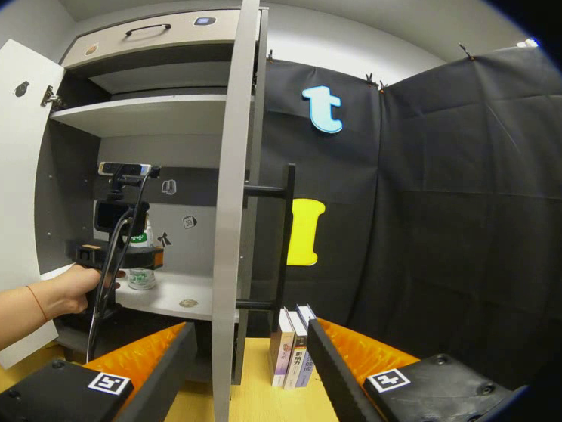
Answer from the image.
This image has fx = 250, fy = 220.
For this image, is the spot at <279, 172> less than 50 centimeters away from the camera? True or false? false
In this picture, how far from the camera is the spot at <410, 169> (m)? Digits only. 0.935
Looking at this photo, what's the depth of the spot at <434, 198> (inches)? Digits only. 32.0
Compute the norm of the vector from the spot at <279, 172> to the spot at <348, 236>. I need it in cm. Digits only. 45.3
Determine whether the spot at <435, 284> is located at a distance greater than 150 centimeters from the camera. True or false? false
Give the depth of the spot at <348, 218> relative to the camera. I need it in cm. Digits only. 107.9
